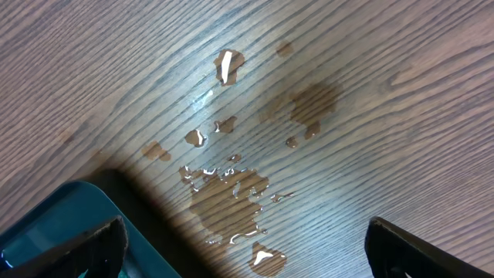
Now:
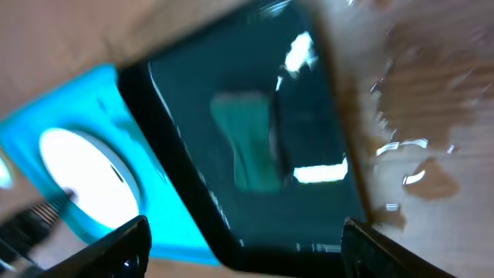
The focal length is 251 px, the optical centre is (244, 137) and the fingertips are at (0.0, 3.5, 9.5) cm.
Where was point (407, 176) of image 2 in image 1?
[250, 261]
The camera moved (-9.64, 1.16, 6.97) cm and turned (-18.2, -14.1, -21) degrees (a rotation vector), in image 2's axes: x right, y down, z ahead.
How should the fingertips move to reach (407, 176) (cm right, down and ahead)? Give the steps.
Match in image 1: (250, 261)
Lens distortion: small
Corrected for the turn = (250, 261) rotated by (18.2, 14.1, 21) degrees = (281, 180)
Disparity in x = 281 − 407 = -126 px
Pixels from centre = 281 − 244 = 37 px
Depth = (focal length × move right − pixels from centre × move ahead) ÷ disparity = (251 × (-9.64) − 37 × 6.97) ÷ (-126) = (-2419.64 − 257.89) ÷ (-126) = -2677.53 ÷ (-126) = 21.3 cm
Right of the camera ≈ 14.0 cm
Down from the camera ≈ 3.3 cm
From the fingertips = (right, down, depth) − fingertips = (14.0, 3.3, 21.3) − (0.0, 3.5, 9.5) = (14.0, -0.2, 11.8) cm
Is that point where the fingertips would close? no
